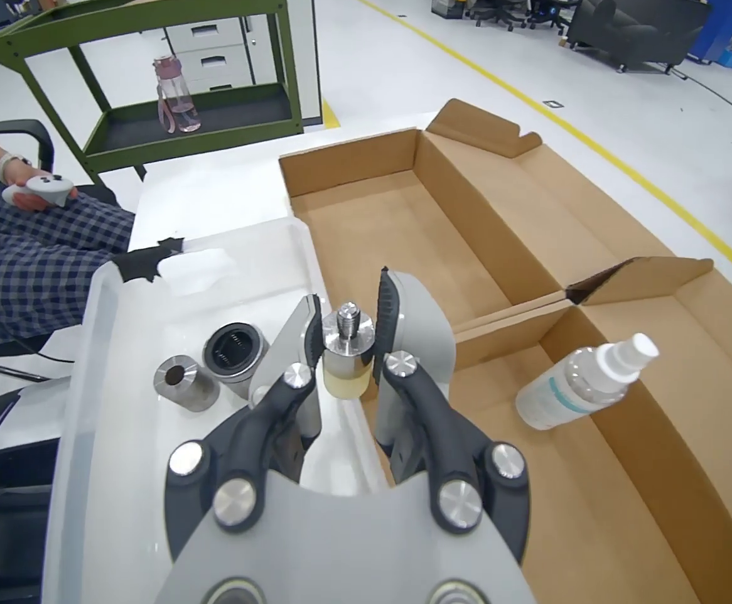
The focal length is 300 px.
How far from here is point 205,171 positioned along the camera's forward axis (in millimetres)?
508

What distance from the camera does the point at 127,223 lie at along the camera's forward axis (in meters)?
0.55

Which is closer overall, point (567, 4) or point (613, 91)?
point (613, 91)

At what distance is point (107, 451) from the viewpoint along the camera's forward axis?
0.727 feet

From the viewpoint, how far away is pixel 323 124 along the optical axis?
188.2 cm

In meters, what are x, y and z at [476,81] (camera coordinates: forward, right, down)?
(2.307, 0.875, -1.757)

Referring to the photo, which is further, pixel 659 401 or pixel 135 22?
pixel 135 22

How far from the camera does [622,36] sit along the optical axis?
2494 millimetres

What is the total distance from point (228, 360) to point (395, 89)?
8.375 feet

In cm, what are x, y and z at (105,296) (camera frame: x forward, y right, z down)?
(25.5, -23.3, -0.4)

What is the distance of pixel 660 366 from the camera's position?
0.24m

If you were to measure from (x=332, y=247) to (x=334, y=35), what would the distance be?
12.618 ft

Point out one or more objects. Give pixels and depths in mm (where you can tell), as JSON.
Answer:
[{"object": "white spray bottle", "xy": [581, 381], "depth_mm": 191}, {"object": "ring-shaped bearing", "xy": [233, 353]}, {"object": "green cart", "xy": [195, 17], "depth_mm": 633}, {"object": "solid cylinder", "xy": [183, 383], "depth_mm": 248}]

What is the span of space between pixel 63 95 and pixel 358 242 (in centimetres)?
360.6

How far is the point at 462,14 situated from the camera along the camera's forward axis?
360.0 cm

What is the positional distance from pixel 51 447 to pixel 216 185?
539 millimetres

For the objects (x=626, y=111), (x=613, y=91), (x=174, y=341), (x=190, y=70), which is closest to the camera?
(x=174, y=341)

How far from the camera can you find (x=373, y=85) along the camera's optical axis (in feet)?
7.32
